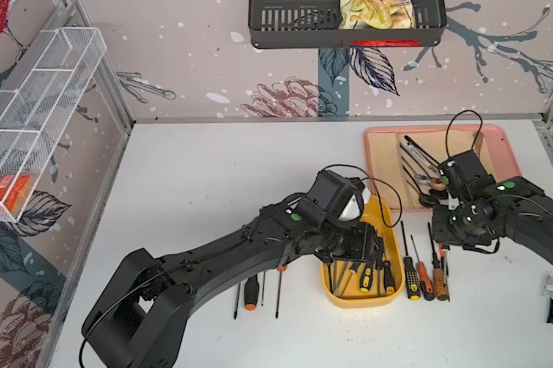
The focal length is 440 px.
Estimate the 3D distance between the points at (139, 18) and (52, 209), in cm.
46.9
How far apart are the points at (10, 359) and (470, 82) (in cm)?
120.8
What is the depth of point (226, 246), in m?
0.548
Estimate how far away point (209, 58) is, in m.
1.130
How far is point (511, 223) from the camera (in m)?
0.591
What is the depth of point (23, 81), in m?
0.800
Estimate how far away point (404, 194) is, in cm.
107.4
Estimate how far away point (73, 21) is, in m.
0.972
